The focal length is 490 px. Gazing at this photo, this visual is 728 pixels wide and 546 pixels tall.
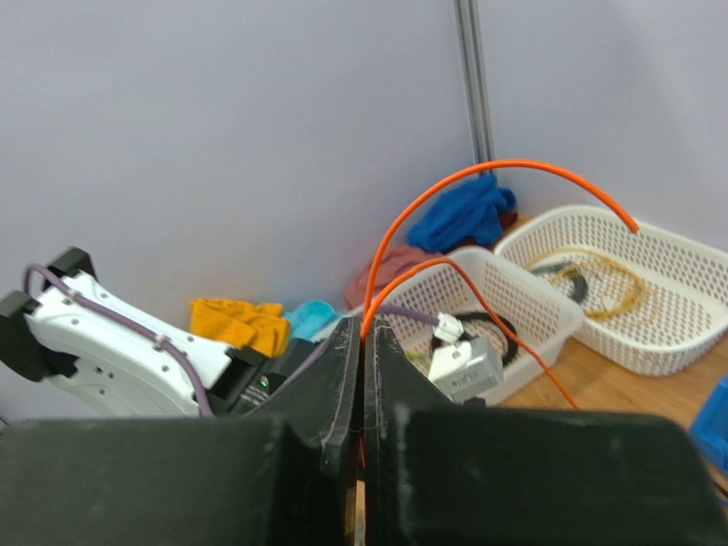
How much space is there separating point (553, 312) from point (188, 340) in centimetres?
52.9

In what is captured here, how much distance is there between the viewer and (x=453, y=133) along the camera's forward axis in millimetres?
1014

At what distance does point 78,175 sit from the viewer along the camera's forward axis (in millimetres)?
706

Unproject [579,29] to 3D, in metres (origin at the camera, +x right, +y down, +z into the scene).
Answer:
(0.330, -0.371, 0.741)

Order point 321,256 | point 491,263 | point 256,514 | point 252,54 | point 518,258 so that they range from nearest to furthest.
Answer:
point 256,514 < point 252,54 < point 491,263 < point 518,258 < point 321,256

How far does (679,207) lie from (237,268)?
2.416 feet

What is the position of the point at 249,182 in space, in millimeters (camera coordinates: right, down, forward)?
(-197, -155, 837)

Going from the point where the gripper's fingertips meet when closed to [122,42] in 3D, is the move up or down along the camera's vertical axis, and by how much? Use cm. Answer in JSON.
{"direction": "up", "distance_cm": 33.6}

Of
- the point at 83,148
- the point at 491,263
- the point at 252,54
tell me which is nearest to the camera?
the point at 83,148

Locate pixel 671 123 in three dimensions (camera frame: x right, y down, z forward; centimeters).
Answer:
(44.0, -21.3, 69.5)

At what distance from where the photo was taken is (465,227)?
975 millimetres

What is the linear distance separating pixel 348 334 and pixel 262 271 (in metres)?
0.816

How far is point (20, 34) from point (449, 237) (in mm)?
742

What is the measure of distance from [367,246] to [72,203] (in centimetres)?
53.2

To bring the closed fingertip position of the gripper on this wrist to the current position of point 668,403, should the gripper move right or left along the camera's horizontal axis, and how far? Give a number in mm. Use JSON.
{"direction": "right", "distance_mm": 411}

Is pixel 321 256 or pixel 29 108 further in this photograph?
pixel 321 256

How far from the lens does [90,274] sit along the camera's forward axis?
466 mm

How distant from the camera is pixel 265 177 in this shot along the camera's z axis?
2.782ft

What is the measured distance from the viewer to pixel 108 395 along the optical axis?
46.7 centimetres

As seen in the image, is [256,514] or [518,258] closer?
[256,514]

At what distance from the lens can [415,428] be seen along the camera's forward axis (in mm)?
35

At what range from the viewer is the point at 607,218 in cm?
86.9

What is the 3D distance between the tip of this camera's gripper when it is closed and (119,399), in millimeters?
402

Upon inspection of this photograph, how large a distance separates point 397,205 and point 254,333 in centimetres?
39.3

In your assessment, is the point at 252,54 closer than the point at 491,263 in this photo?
Yes

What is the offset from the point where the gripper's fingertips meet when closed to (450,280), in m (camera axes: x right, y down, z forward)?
(0.153, -0.003, 0.714)

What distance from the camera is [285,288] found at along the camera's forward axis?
954mm
